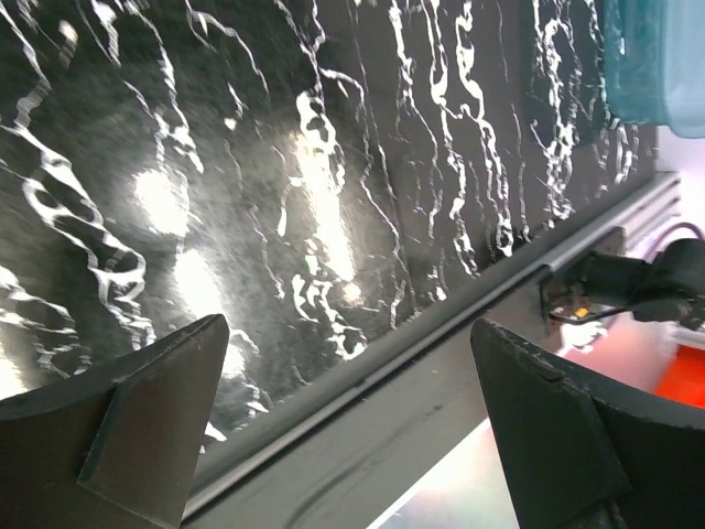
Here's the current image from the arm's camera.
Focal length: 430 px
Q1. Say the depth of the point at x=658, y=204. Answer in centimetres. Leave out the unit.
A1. 66.4

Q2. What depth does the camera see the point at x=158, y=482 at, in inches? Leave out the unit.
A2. 3.8

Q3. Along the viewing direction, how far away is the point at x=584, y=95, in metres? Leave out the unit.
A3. 0.499

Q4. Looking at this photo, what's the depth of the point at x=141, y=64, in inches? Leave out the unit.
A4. 9.3

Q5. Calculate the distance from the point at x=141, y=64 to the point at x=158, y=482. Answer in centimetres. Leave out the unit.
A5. 22.6

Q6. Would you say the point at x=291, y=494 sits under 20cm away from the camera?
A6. no

